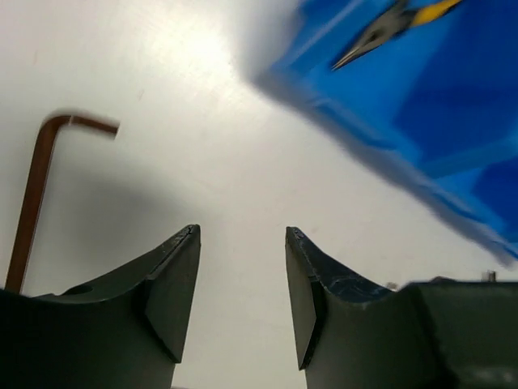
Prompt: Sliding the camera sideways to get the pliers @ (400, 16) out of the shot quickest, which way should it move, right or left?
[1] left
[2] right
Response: 1

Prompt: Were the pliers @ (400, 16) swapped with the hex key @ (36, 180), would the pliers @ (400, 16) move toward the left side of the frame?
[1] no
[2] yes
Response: 2

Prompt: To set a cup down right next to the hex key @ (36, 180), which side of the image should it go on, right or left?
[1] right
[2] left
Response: 2

